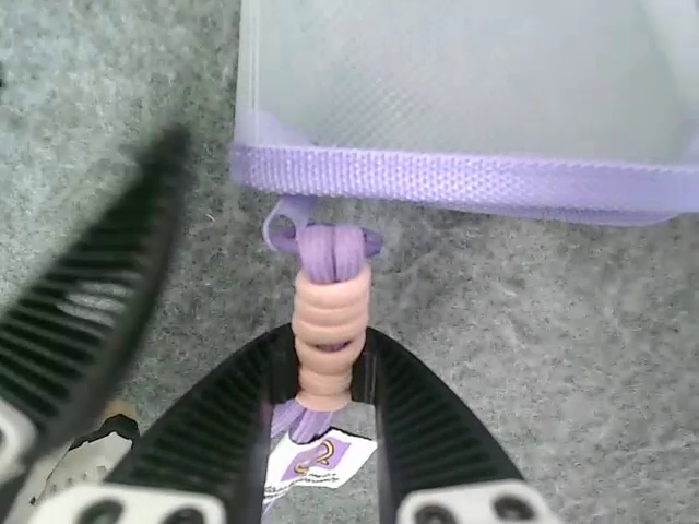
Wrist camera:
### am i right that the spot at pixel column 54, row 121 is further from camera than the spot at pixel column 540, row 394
No

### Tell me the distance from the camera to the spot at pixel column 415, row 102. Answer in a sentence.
The z-distance from the camera to the spot at pixel column 415, row 102 is 0.169 meters.

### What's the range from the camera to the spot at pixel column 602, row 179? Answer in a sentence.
The distance between the lens and the spot at pixel column 602, row 179 is 0.116 meters.

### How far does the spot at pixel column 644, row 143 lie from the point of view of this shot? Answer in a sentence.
Seen from the camera, the spot at pixel column 644, row 143 lies at a depth of 0.174 meters.

